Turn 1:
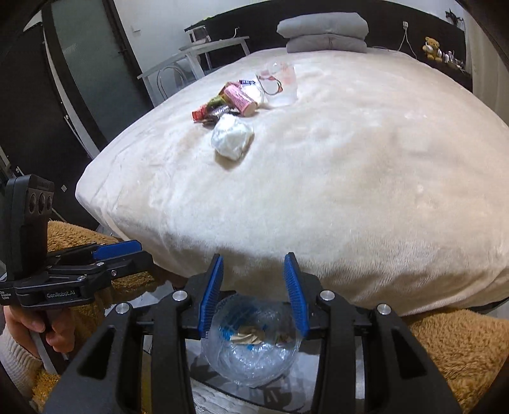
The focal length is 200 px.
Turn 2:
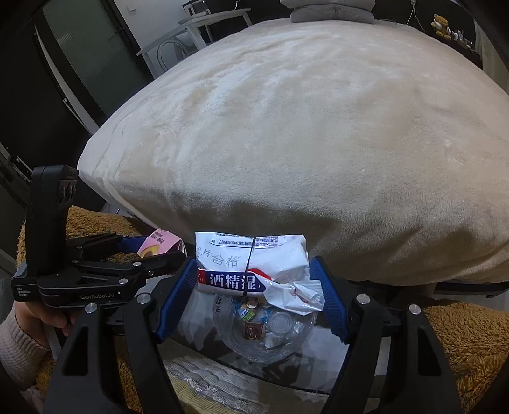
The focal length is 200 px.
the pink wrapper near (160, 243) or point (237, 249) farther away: pink wrapper near (160, 243)
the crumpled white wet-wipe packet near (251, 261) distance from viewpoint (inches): 4.2
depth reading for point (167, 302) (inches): 2.8
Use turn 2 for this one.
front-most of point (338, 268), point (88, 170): point (338, 268)
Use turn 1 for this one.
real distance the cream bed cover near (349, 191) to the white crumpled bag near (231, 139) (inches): 5.9
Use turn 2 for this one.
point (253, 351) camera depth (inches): 14.5
